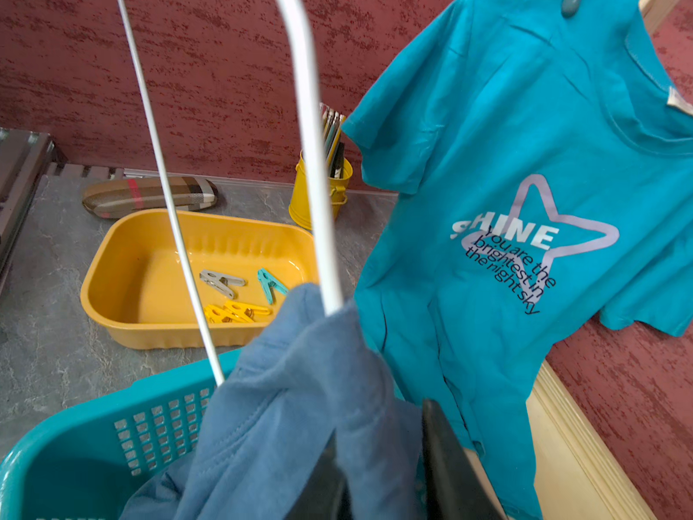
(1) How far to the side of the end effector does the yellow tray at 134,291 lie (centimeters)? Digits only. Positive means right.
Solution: -30.9
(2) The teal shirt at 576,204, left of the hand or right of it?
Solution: right
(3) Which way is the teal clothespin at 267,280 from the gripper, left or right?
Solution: left
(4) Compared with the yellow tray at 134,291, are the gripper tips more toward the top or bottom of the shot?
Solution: bottom
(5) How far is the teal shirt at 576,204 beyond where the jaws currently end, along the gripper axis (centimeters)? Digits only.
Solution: 27.0
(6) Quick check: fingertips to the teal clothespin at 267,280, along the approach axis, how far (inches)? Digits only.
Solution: 11.9
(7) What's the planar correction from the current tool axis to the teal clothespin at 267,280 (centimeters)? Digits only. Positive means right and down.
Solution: (-18.0, 13.5)
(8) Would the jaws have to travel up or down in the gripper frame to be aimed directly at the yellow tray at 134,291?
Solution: down
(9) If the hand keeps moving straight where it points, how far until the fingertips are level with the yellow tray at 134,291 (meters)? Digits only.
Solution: 0.232
